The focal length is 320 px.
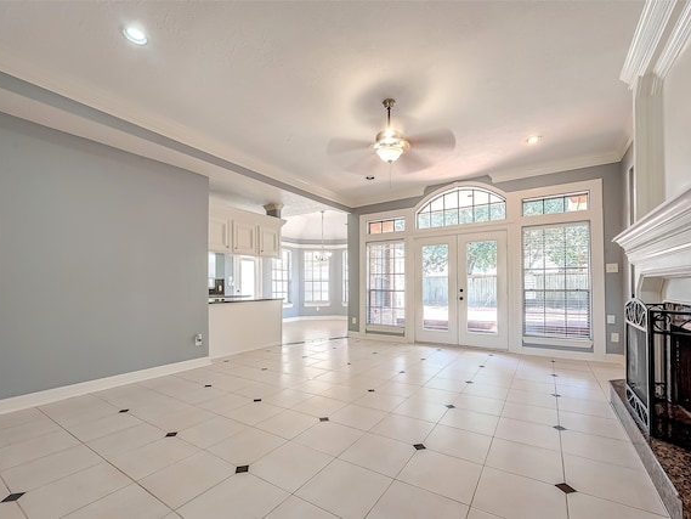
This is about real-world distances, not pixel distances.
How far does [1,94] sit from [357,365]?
4.79 m

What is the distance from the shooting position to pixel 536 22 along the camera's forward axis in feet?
7.70

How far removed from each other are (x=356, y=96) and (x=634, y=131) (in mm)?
2515

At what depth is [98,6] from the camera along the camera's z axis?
7.11ft

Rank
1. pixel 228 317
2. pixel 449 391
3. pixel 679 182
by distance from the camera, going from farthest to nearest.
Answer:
pixel 228 317 → pixel 449 391 → pixel 679 182

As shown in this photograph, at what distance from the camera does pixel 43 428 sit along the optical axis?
107 inches

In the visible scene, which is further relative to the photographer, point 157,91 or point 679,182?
point 157,91

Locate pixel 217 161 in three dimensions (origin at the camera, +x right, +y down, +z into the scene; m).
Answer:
(-1.77, -1.36, 4.44)

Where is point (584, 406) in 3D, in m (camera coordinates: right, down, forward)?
(2.34, 1.44, 3.19)

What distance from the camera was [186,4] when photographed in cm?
216

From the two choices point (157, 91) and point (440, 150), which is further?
point (440, 150)

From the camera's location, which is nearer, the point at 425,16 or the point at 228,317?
the point at 425,16

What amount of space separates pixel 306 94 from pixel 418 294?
14.5 feet

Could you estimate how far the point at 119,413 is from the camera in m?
3.02

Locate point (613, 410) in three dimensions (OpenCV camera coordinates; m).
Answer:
(2.52, 1.41, 3.07)

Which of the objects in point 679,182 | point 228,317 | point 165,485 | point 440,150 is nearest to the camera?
point 165,485

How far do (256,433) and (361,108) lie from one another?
3.26m

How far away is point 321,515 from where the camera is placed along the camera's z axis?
67.6 inches

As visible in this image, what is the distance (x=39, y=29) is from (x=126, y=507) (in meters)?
3.30

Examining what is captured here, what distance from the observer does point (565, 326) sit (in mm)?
5080

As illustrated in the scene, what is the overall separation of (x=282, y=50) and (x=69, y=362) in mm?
3828

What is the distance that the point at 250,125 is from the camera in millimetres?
3826

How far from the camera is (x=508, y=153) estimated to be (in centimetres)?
478
